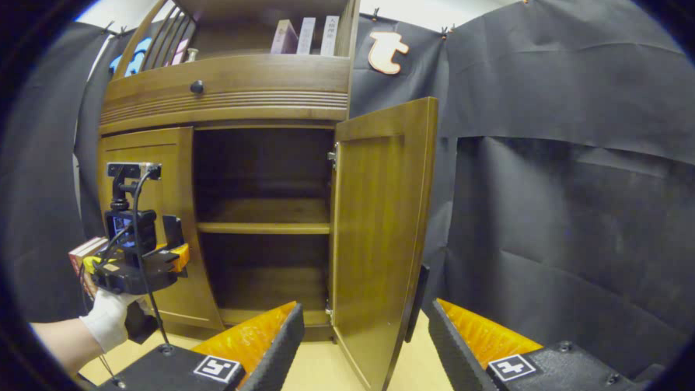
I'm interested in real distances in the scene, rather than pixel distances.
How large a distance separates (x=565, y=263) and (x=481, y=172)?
20.10 inches

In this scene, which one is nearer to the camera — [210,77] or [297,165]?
[210,77]

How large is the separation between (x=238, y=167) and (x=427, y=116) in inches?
26.59

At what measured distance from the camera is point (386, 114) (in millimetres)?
240

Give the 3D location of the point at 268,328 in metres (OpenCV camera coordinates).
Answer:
(-0.043, 0.078, 0.107)

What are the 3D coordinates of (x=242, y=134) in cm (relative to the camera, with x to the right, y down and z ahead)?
(-32.3, -21.5, 69.5)

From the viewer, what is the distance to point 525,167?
25.68 inches

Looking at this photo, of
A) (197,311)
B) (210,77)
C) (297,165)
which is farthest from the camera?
(297,165)

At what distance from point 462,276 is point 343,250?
0.814 meters

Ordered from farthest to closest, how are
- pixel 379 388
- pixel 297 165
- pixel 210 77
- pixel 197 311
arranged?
pixel 297 165 > pixel 197 311 > pixel 210 77 > pixel 379 388

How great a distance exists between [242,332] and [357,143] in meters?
0.290

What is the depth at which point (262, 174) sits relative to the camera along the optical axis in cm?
73.5

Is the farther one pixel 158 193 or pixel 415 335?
pixel 415 335

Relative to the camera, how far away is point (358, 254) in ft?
1.099

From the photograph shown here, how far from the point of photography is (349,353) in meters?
0.406

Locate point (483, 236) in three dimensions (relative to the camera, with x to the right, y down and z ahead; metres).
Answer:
(0.530, 0.177, 0.844)

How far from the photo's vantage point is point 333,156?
1.430ft

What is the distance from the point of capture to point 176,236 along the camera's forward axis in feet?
1.280

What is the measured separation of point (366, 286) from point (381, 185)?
0.511 ft

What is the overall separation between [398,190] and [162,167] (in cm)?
45.6

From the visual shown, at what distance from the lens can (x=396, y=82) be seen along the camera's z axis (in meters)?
1.000

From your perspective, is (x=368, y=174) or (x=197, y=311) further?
(x=197, y=311)

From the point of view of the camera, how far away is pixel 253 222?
0.481 m
